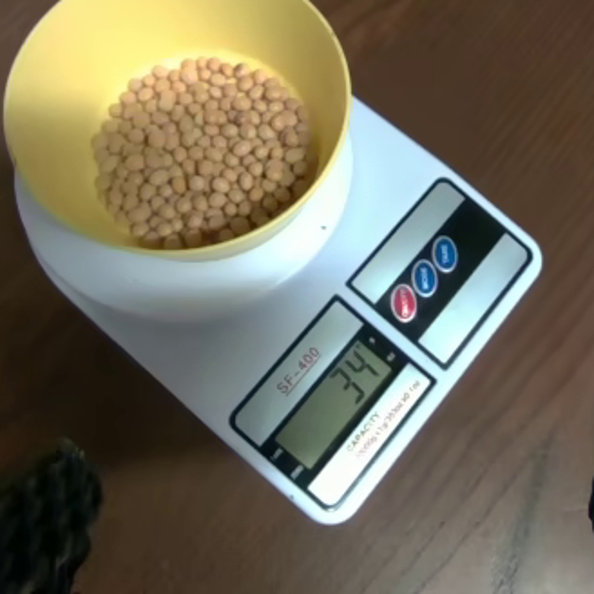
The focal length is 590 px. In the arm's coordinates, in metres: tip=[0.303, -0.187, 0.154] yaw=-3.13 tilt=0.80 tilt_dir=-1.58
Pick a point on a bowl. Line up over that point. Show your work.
Bowl: at (64, 51)
Where the gripper would land: (339, 478)
Offset right in the picture ~ -0.106 m
Offset up in the picture ~ 0.149 m
Picture right, in the arm's axes = (cos(yaw), sin(yaw)) = (cos(-3.13), sin(-3.13)) = (-1.000, -0.012)
Picture up, in the arm's axes = (-sin(yaw), cos(yaw)) = (0.012, -1.000)
Move = offset right * picture right + offset up * picture up = -0.106 * (-1.000, -0.012) + 0.149 * (0.012, -1.000) = (0.108, -0.148) m
Target = tip + move = (0.303, -0.187) + (0.108, -0.148) = (0.411, -0.335) m
Distance to move = sqrt(0.108**2 + (-0.148)**2) = 0.183 m
Lined up before the move (within 0.02 m)? 0.183 >= 0.02, so no
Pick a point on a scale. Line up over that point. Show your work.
Scale: at (383, 158)
Where the gripper would land: (339, 478)
Offset right in the picture ~ 0.017 m
Offset up in the picture ~ 0.137 m
Picture right, in the arm's axes = (cos(yaw), sin(yaw)) = (cos(-3.13), sin(-3.13)) = (-1.000, -0.012)
Picture up, in the arm's axes = (-sin(yaw), cos(yaw)) = (0.012, -1.000)
Move = offset right * picture right + offset up * picture up = 0.017 * (-1.000, -0.012) + 0.137 * (0.012, -1.000) = (-0.015, -0.137) m
Target = tip + move = (0.303, -0.187) + (-0.015, -0.137) = (0.288, -0.324) m
Distance to move = sqrt((-0.015)**2 + (-0.137)**2) = 0.138 m
Lined up before the move (within 0.02 m)? 0.138 >= 0.02, so no
